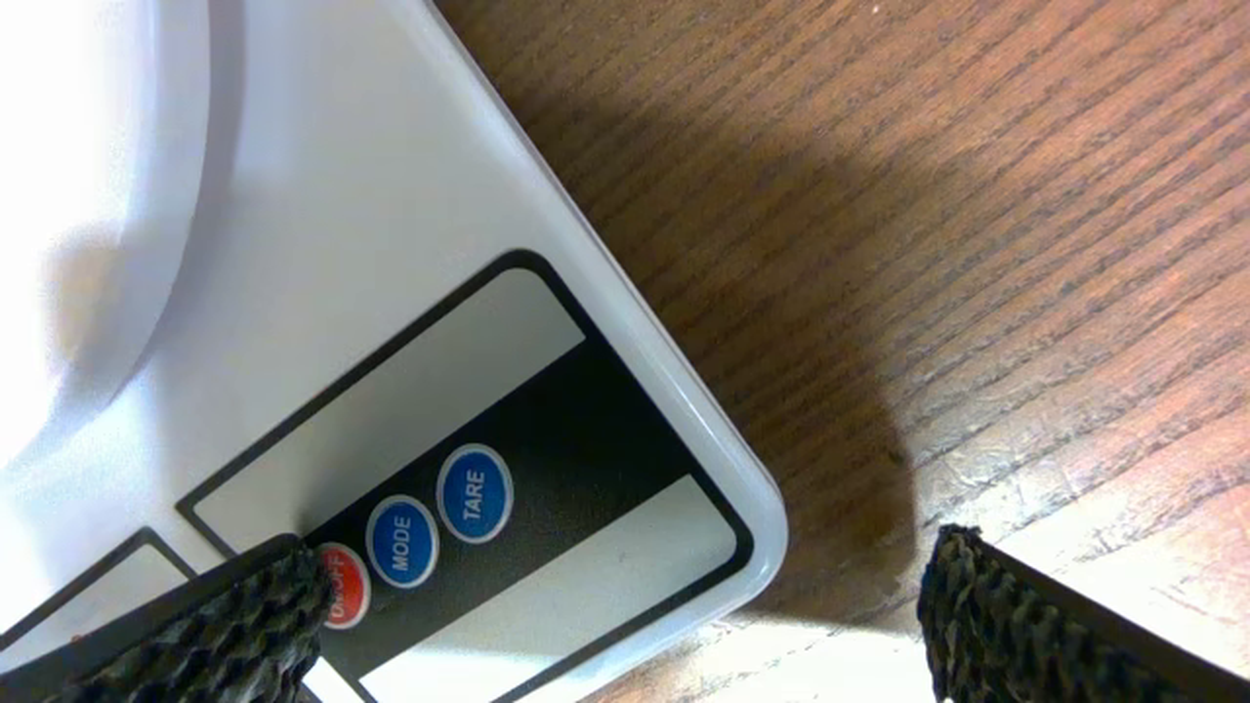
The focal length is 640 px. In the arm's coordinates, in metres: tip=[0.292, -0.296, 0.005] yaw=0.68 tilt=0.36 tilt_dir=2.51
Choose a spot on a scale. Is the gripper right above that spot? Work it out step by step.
Scale: pixel (354, 293)
Spot straight below the gripper: (622, 576)
Gap right in the image ≈ -0.035 m
Gap up in the image ≈ 0.043 m
Image right, in the arm's axes = (cos(yaw), sin(yaw)) = (cos(0.68), sin(0.68)) = (0.778, 0.629)
Image up, in the arm's axes = (-sin(yaw), cos(yaw)) = (-0.629, 0.778)
Move = gap right × image right + gap up × image up = -0.035 × (0.778, 0.629) + 0.043 × (-0.629, 0.778) = (-0.054, 0.011) m
Target = tip + move = (0.292, -0.296) + (-0.054, 0.011) = (0.238, -0.285) m
Distance to move = √((-0.054)² + 0.011²) = 0.055 m
Lined up (within 0.02 m)? 0.055 ≥ 0.02, so no
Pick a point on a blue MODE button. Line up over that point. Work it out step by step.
Blue MODE button: pixel (401, 541)
Spot straight below the gripper: (622, 576)
Gap right in the image ≈ -0.032 m
Gap up in the image ≈ 0.007 m
Image right, in the arm's axes = (cos(yaw), sin(yaw)) = (cos(0.68), sin(0.68)) = (0.778, 0.629)
Image up, in the arm's axes = (-sin(yaw), cos(yaw)) = (-0.629, 0.778)
Move = gap right × image right + gap up × image up = -0.032 × (0.778, 0.629) + 0.007 × (-0.629, 0.778) = (-0.029, -0.015) m
Target = tip + move = (0.292, -0.296) + (-0.029, -0.015) = (0.263, -0.311) m
Distance to move = √((-0.029)² + (-0.015)²) = 0.033 m
Lined up already (within 0.02 m)? 0.033 ≥ 0.02, so no
